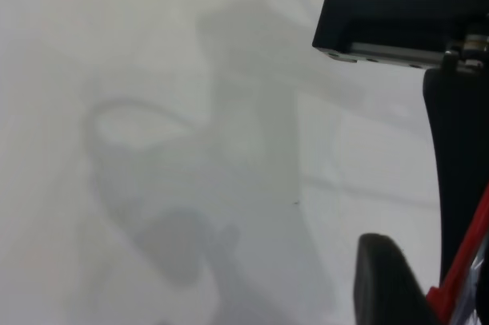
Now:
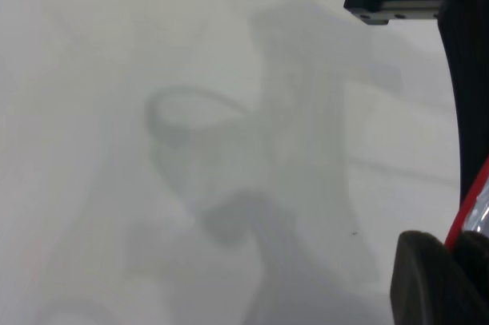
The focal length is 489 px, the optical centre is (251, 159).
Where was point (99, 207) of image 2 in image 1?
[19, 170]
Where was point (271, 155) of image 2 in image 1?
[209, 128]
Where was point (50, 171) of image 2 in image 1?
out of view
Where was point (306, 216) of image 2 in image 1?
[240, 191]
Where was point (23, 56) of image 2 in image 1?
out of view
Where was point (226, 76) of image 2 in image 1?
[165, 44]
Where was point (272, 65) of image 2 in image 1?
[214, 37]
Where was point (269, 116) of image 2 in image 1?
[208, 88]
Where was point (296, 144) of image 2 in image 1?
[235, 118]
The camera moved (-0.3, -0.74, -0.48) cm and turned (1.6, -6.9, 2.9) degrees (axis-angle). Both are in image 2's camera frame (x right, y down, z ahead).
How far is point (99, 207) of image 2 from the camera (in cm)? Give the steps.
In image 1: (19, 170)
Lens distortion: small
With the camera's turn undone = (19, 170) rotated by (-1.6, 6.9, -2.9) degrees = (88, 193)
Disparity in y = 193 - 207 = -14 px
Pixels from centre = 193 - 159 = 34 px
Depth = (focal length * move down - pixels from centre * move ahead) / disparity = (489 * (-0.74) - 34 * (-0.48)) / (-14) = (-361.86 - (-16.32)) / (-14) = -345.54 / (-14) = 24.7 cm
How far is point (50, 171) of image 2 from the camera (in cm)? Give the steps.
In image 1: out of view, so can't triangulate
Depth by eye ~ 25.4 cm
